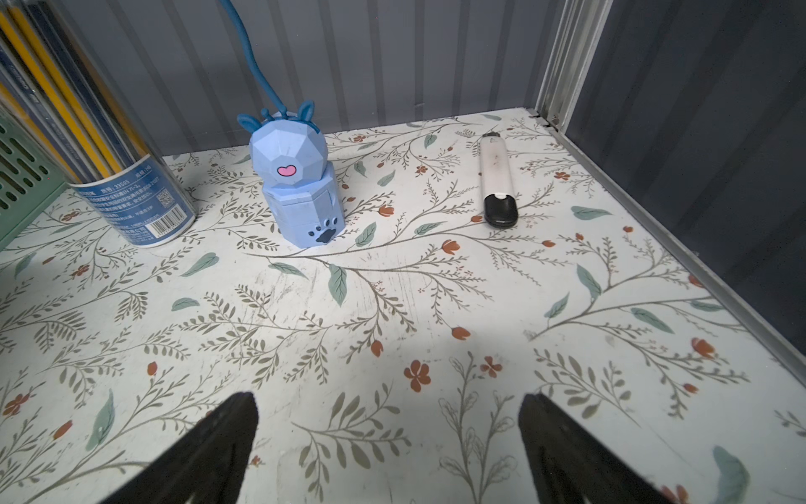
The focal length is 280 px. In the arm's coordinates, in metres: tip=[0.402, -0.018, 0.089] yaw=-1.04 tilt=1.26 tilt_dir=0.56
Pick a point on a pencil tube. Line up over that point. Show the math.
Pencil tube: at (90, 149)
Going straight down, the gripper lands at: (401, 463)
Gap right in the picture: about -0.234 m
Gap up in the picture: about 0.169 m
Picture right, in the arm's axes = (cos(yaw), sin(yaw)) = (cos(-1.04), sin(-1.04)) = (0.506, -0.862)
Picture up, in the arm's axes = (-sin(yaw), cos(yaw)) = (0.862, 0.506)
Move = gap right * picture right + gap up * picture up = -0.234 * (0.506, -0.862) + 0.169 * (0.862, 0.506) = (0.027, 0.287) m
Target = tip + move = (0.402, -0.018) + (0.027, 0.287) = (0.429, 0.269) m
Distance to move = sqrt(0.027^2 + 0.287^2) = 0.288 m
Lined up to begin with (within 0.02 m)? 0.288 >= 0.02, so no
